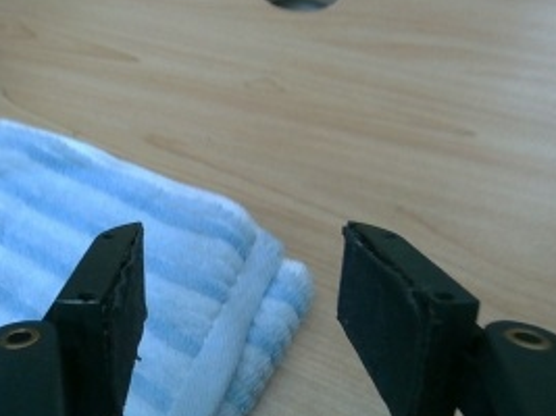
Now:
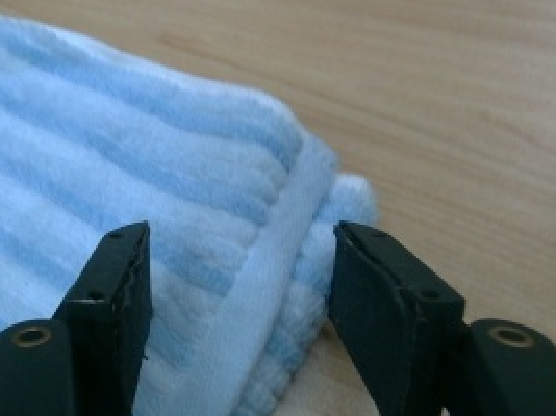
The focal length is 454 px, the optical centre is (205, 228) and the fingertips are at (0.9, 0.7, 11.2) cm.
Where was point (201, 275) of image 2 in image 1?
[178, 340]
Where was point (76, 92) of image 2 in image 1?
[82, 191]
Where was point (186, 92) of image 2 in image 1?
[168, 194]
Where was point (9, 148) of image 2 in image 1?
[29, 236]
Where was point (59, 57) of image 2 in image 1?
[69, 162]
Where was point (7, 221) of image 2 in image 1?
[28, 296]
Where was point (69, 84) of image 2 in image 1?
[77, 184]
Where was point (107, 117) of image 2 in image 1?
[106, 212]
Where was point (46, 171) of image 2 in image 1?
[59, 255]
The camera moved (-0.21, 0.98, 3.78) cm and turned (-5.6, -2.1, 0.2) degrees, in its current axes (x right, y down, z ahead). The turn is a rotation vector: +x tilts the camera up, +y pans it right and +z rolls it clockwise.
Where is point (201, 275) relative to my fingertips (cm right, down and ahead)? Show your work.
Same point in image 1: (178, 340)
Lens distortion: small
Without the rotation = (178, 340) rotated by (5.6, 2.1, -0.2) degrees = (195, 294)
Parallax in y = 294 - 275 = 19 px
Pixels from centre = 294 - 228 = 66 px
Depth = (focal length * move down - pixels from centre * move ahead) / parallax = (454 * 0.98 - 66 * 3.78) / 19 = (444.92 - 249.48) / 19 = 195.44 / 19 = 10.3 cm
Right of the camera = (x - centre x) * depth / focal length = (201 - 205) * 10.3 / 454 = -0.1 cm
Down from the camera = (y - centre y) * depth / focal length = (275 - 228) * 10.3 / 454 = 1.1 cm
From the fingertips = (right, down, depth) - fingertips = (-0.1, 1.1, 10.3) - (0.9, 0.7, 11.2) = (-1.0, 0.4, -0.9) cm
If I closed now, would that point be between the fingertips? yes
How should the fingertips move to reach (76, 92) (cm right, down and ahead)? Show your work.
Same point in image 1: (82, 191)
Lens distortion: small
Without the rotation = (82, 191) rotated by (5.6, 2.1, -0.2) degrees = (98, 147)
Parallax in y = 147 - 92 = 55 px
Pixels from centre = 147 - 228 = -81 px
Depth = (focal length * move down - pixels from centre * move ahead) / parallax = (454 * 0.98 - (-81) * 3.78) / 55 = (444.92 - (-306.18)) / 55 = 751.1 / 55 = 13.7 cm
Right of the camera = (x - centre x) * depth / focal length = (76 - 205) * 13.7 / 454 = -3.9 cm
Down from the camera = (y - centre y) * depth / focal length = (92 - 228) * 13.7 / 454 = -4.1 cm
From the fingertips = (right, down, depth) - fingertips = (-3.9, -4.1, 13.7) - (0.9, 0.7, 11.2) = (-4.8, -4.8, 2.5) cm
If I closed now, would that point be between the fingertips? no
